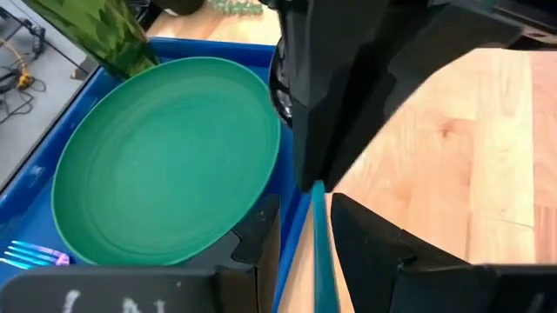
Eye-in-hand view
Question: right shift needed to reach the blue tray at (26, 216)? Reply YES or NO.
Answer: NO

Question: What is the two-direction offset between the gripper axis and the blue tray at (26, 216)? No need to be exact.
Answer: 0.32 m to the left / 0.12 m down

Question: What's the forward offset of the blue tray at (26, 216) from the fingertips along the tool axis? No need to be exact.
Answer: 0.19 m

